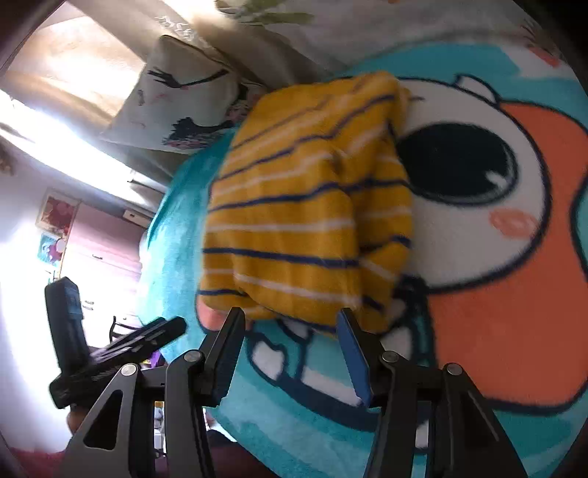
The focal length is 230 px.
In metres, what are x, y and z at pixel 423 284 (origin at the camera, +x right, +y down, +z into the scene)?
(0.073, 0.018, 0.108)

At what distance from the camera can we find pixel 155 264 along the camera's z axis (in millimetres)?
437

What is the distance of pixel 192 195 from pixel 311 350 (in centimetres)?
37.1

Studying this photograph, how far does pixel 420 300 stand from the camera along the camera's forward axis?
0.348ft

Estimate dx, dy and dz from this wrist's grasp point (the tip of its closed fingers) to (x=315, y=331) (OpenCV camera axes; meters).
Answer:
(0.016, 0.021, 0.026)

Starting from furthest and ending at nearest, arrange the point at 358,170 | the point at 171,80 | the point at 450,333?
the point at 171,80, the point at 358,170, the point at 450,333

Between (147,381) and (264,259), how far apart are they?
0.340 feet

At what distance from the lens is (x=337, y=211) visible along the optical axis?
111 millimetres

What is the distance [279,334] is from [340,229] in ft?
0.352

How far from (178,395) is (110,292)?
2.011 metres

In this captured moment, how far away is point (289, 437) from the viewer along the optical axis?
5.03 inches

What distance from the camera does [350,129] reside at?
4.84 inches

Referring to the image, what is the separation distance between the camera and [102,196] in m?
0.982

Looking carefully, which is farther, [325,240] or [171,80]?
[171,80]

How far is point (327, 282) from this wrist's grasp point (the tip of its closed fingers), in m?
0.032

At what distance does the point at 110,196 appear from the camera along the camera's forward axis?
0.985 meters

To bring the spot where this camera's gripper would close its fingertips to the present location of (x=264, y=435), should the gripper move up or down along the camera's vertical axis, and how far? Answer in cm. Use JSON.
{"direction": "down", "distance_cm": 11.4}

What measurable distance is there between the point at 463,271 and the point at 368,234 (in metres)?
0.058

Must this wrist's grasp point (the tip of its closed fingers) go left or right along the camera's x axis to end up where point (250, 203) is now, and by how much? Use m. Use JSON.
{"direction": "left", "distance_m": 0.031}

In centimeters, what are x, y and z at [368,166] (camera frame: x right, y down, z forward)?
(4.5, -4.9, 11.8)

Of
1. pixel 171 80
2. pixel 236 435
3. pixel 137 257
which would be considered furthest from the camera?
pixel 137 257

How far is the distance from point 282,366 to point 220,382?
10.6 centimetres

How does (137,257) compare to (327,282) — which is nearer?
(327,282)

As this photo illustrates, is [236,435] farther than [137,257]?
No

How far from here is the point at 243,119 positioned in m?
0.369

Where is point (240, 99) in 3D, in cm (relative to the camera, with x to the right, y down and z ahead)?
(-9.0, -27.2, 33.0)

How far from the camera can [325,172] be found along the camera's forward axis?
4.59 inches
